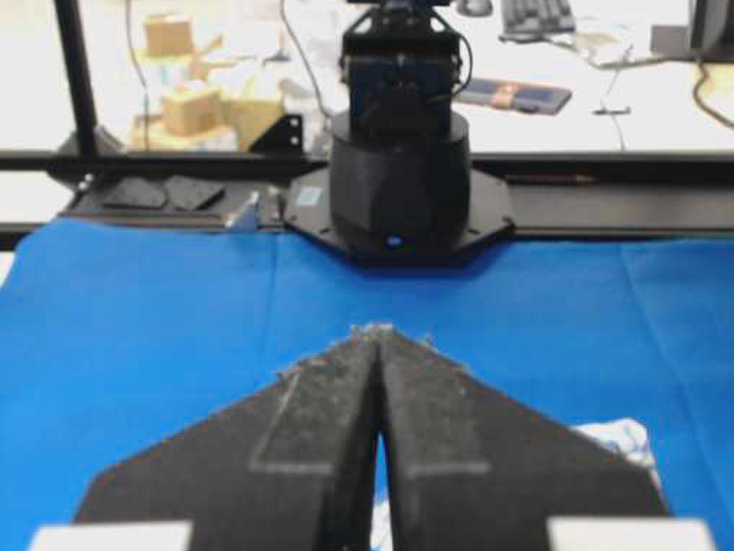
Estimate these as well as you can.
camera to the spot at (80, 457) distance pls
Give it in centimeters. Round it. 59 cm
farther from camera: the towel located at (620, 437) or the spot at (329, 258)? The spot at (329, 258)
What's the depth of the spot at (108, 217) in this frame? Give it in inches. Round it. 37 in
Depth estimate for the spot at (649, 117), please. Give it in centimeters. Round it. 113 cm
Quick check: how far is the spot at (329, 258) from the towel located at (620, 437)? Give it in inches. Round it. 13 in
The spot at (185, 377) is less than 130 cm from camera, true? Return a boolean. True
